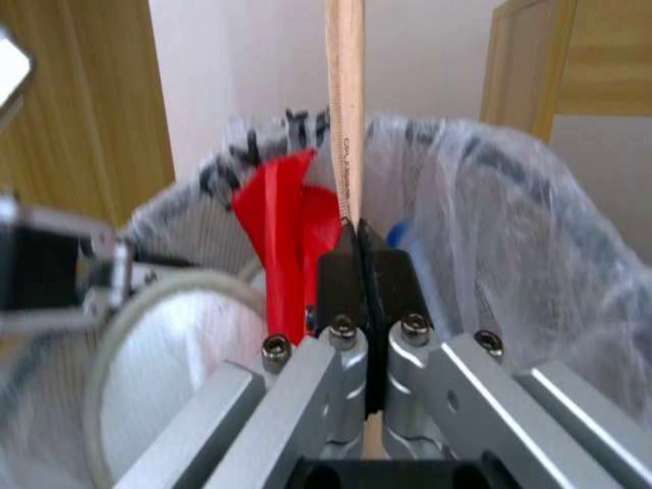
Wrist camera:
what is distance of the point at (379, 35) to the camera
Reply in plain English. The point at (379, 35) lies at roughly 77.0 cm from the camera.
Which is nearest the camera out of the point at (587, 42) and the point at (284, 30)? Reply in plain English. Between the point at (284, 30) and the point at (587, 42), the nearer to the camera turns out to be the point at (587, 42).
Estimate how far from the lens the point at (402, 68) is. Reply in plain English. In this image, the depth of the point at (402, 68) is roughly 77.5 cm.
Quick one: depth of the point at (300, 62)? Reply in plain English. The depth of the point at (300, 62) is 85.4 cm.
For this image, determine the depth of the point at (275, 66). Reply in plain English. The range from the camera to the point at (275, 66) is 87.9 cm.
Distance of the point at (299, 46) from the lens? Reply in plain English. The range from the camera to the point at (299, 46) is 84.2 cm.
